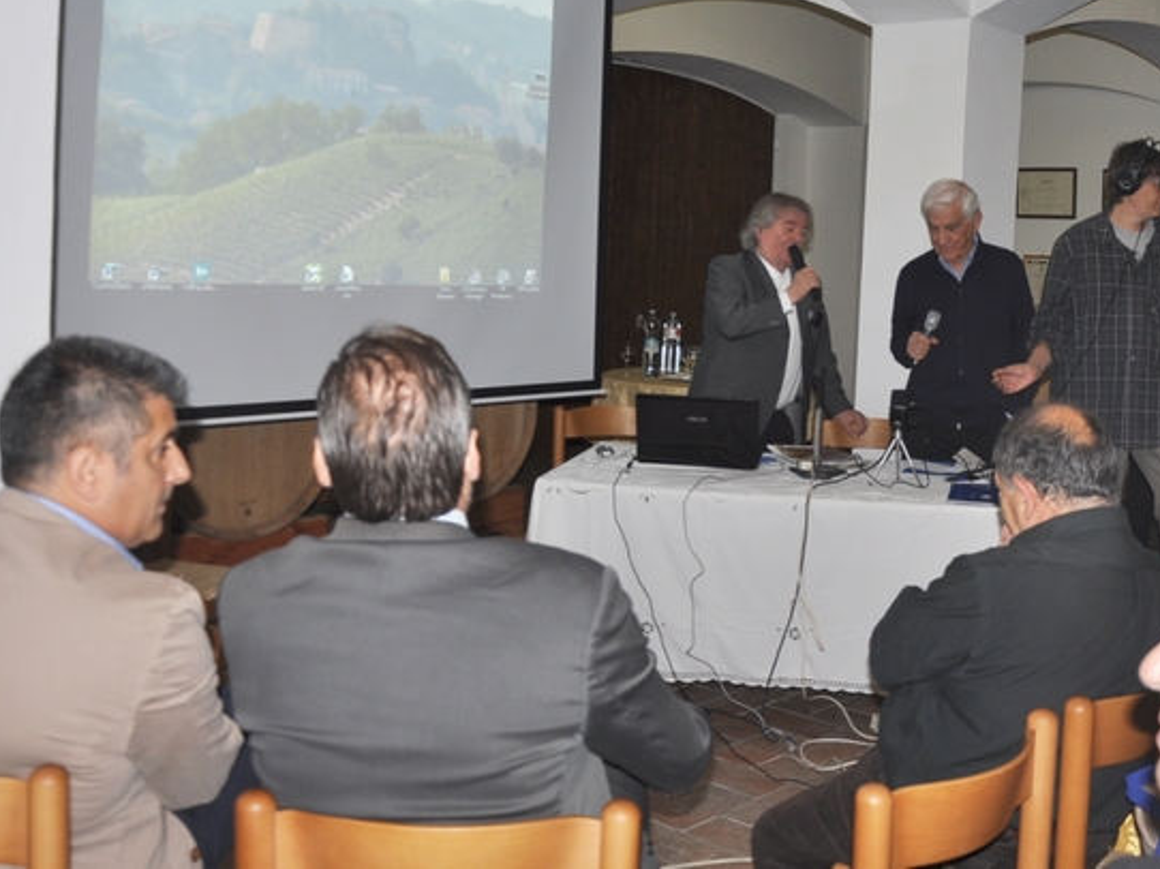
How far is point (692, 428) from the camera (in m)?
3.947
